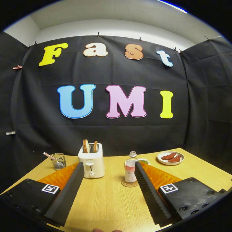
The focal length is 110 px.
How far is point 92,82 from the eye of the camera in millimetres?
808

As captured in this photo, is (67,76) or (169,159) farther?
(67,76)

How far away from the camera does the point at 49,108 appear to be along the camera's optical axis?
2.395ft

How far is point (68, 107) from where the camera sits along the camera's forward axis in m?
0.767

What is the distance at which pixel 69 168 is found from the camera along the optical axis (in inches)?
4.54

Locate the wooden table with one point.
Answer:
(109, 199)

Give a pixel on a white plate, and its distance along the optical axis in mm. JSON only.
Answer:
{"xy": [170, 157], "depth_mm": 616}

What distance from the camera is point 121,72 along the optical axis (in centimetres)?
86.1

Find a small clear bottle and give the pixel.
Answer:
(130, 170)

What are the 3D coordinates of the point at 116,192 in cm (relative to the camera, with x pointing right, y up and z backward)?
(0.4, -38.5, -34.5)

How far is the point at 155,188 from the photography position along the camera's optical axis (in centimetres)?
6.9

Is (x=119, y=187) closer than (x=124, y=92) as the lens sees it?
Yes

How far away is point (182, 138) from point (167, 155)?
539 millimetres

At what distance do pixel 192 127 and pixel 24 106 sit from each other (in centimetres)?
176.1

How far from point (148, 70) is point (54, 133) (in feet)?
3.518

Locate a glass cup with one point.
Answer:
(59, 161)

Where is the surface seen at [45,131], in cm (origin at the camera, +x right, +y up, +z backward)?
(-57.3, -13.9, -72.2)

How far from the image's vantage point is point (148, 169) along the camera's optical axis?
4.51 inches

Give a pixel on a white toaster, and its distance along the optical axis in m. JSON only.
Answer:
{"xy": [91, 161], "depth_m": 0.439}

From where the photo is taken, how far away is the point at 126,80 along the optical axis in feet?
2.857

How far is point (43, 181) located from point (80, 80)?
85.3cm

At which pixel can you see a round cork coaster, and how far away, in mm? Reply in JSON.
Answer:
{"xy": [129, 184], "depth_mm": 402}
